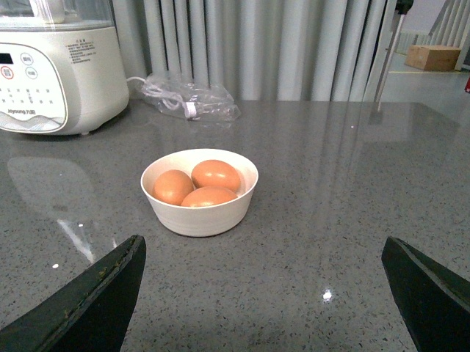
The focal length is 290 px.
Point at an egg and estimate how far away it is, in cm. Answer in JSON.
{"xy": [206, 196], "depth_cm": 27.2}
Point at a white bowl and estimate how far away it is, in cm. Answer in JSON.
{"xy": [203, 221], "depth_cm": 26.3}
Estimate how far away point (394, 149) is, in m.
0.464
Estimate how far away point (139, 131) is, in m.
0.524
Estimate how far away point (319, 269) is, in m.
0.253
